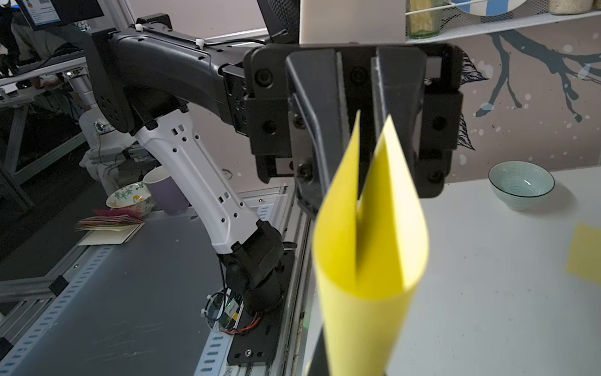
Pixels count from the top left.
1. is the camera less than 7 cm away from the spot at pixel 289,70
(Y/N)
N
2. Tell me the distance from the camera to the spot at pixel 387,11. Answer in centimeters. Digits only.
13.7
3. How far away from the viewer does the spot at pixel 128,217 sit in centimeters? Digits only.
85.7
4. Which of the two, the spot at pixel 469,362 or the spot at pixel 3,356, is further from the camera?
spot at pixel 3,356
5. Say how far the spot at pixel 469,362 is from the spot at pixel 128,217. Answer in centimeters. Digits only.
79.8
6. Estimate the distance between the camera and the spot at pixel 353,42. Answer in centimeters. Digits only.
14.1
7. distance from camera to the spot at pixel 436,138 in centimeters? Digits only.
14.8
